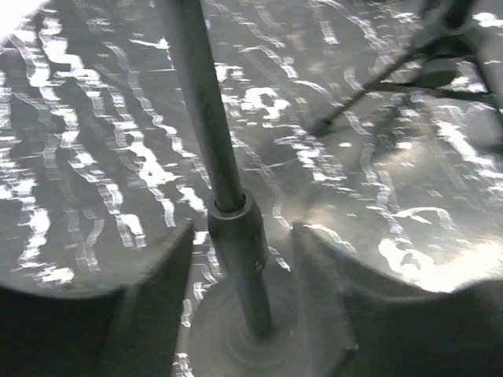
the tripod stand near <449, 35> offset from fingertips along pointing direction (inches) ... 4.0
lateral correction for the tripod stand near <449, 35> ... right
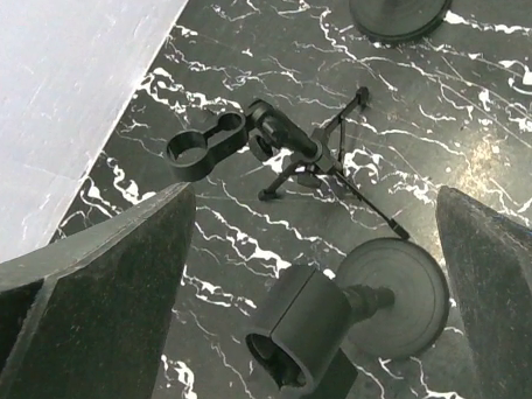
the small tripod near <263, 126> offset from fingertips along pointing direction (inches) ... 4.7
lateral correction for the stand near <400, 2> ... right
